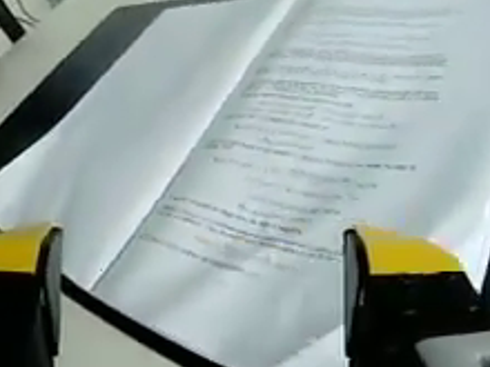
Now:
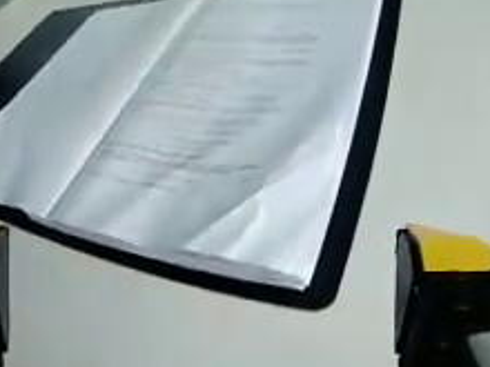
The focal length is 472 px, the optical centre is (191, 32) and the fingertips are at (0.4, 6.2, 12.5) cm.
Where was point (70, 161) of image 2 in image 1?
[129, 210]
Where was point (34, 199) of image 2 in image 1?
[82, 256]
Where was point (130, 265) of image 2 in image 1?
out of view
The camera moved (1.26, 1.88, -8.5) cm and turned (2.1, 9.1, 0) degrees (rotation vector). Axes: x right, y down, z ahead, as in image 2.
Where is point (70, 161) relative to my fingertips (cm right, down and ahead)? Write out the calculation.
In image 1: (129, 210)
Lens distortion: significant, but it mostly cancels in the depth
Corrected for the turn = (129, 210) rotated by (-2.1, -9.1, 0) degrees = (49, 237)
Disparity in y = 237 - 161 = 76 px
Pixels from centre = 237 - 32 = 205 px
Depth = (focal length * move down - pixels from centre * move ahead) / disparity = (472 * 1.88 - 205 * (-8.5)) / 76 = (887.36 - (-1742.5)) / 76 = 2629.86 / 76 = 34.6 cm
Right of the camera ≈ -9.3 cm
Down from the camera ≈ 9.9 cm
Offset = (right, down, depth) - fingertips = (-9.3, 9.9, 34.6) - (0.4, 6.2, 12.5) = (-9.7, 3.7, 22.1) cm
Between the fingers? no
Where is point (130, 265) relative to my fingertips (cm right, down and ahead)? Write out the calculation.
In image 1: out of view, so can't triangulate
Estimated depth ≈ 25.0 cm
Right of the camera ≈ -3.6 cm
Down from the camera ≈ 13.7 cm
Offset = (right, down, depth) - fingertips = (-3.6, 13.7, 25.0) - (0.4, 6.2, 12.5) = (-4.0, 7.5, 12.5) cm
Between the fingers? no
